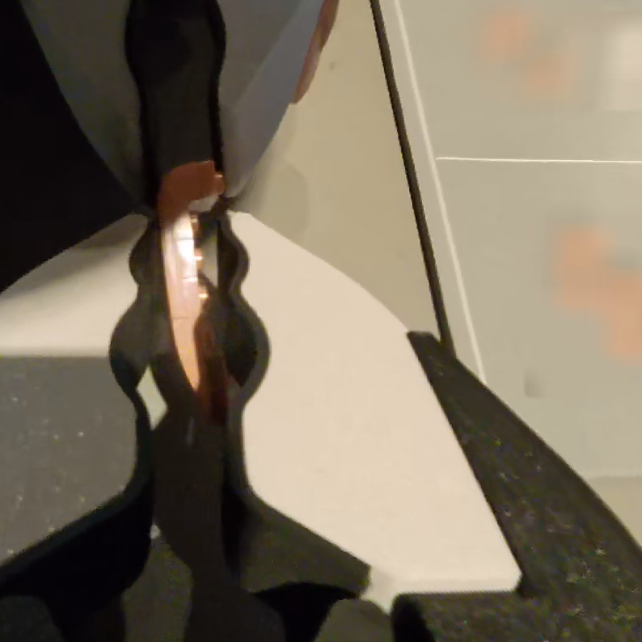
[request] Which is the more distant of point 396,360 and point 69,508?
[reply] point 396,360
[request] point 39,255 or point 261,355 nearer to camera
[reply] point 261,355
[request] Report the depth value at point 192,418. I need it in m.
[reply] ~0.166 meters
[request] How far are point 261,355 and point 39,255 from each other, in m?
[reply] ~0.108 meters
[request] what's the real distance point 391,377 to point 69,508
I need it in m.
[reply] ~0.045 meters
[request] need distance point 192,418 to point 396,360
I need it in m.
[reply] ~0.085 meters
